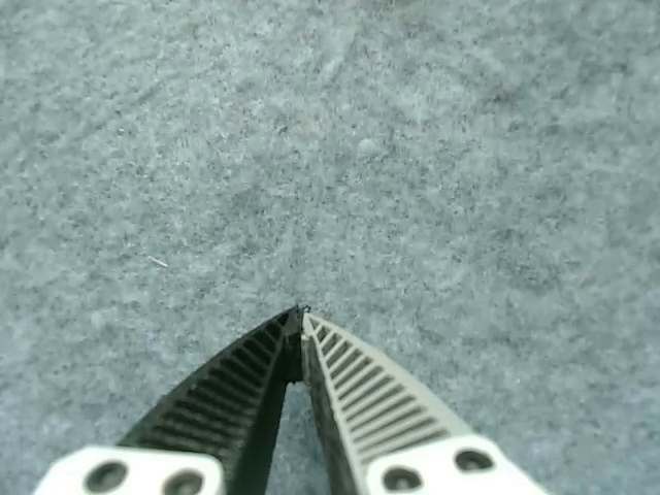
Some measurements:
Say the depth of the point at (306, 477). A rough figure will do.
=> approx. 13 cm
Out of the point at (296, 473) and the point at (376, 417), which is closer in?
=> the point at (376, 417)
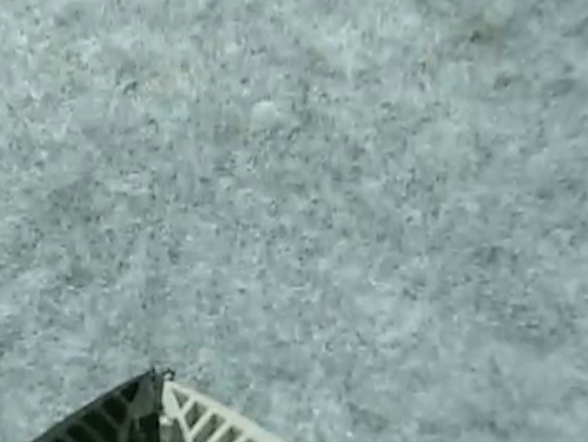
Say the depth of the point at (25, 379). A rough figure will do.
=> approx. 13 cm
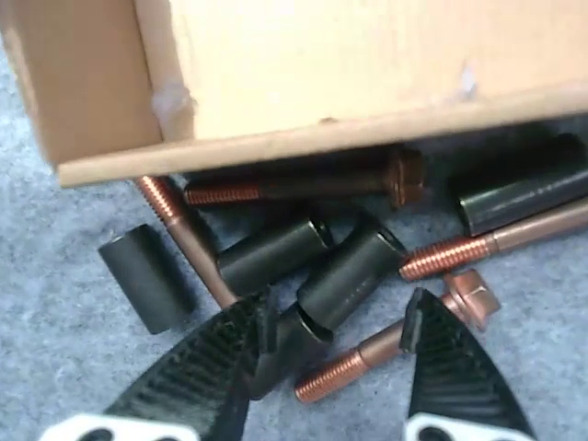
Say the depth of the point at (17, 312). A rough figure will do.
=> approx. 16 cm
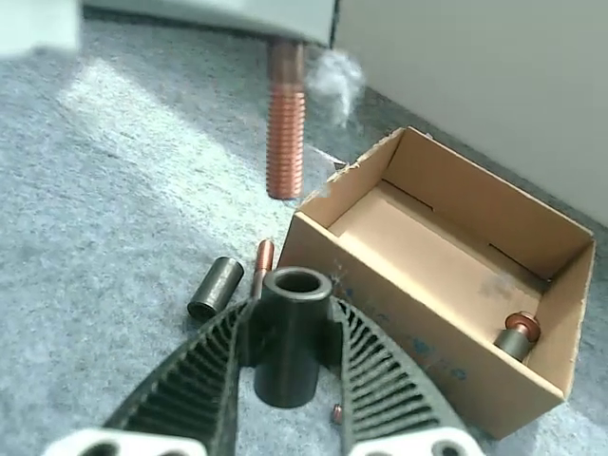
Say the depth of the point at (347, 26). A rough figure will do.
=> approx. 48 cm
